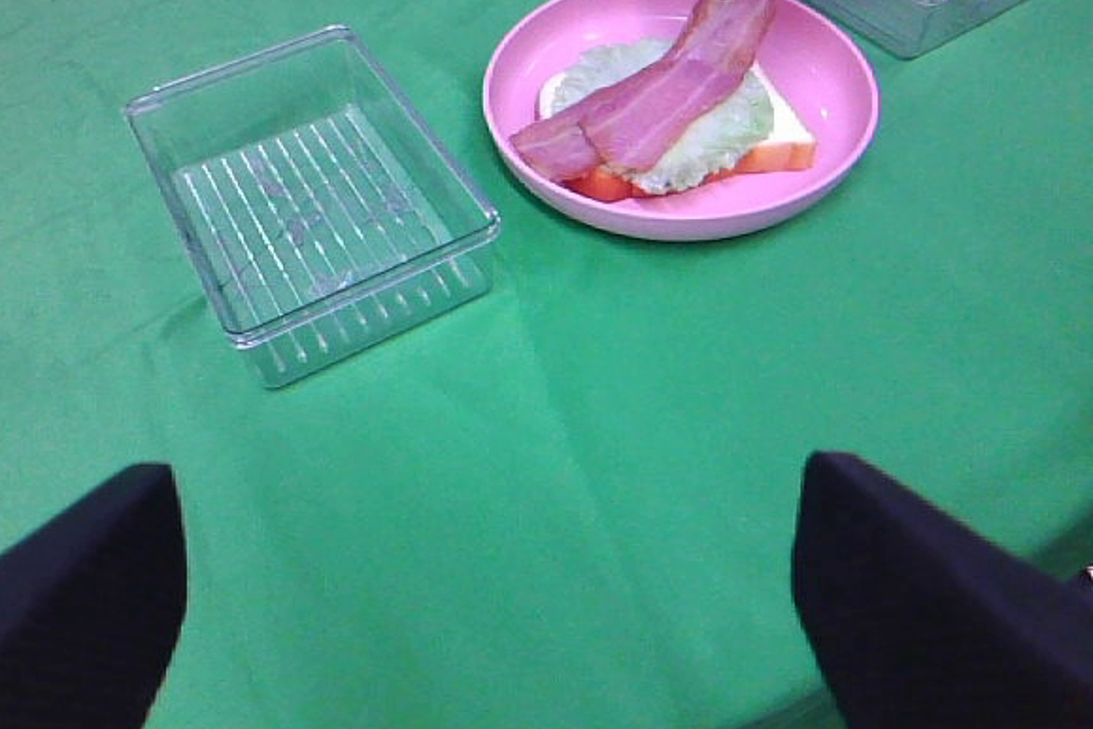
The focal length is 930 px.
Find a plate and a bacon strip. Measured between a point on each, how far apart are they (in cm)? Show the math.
Plate: at (818, 68), depth: about 53.4 cm
Bacon strip: at (622, 129), depth: about 48.9 cm
Gap in the image plane: about 12.5 cm
Depth gap = 53.4 - 48.9 = 4.5 cm
Total distance = sqrt(gap in the image plane^2 + depth gap^2) = sqrt(12.5^2 + 4.5^2) = 13.3 cm
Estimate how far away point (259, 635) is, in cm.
36.1
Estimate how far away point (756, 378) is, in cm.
42.3
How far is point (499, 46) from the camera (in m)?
0.54
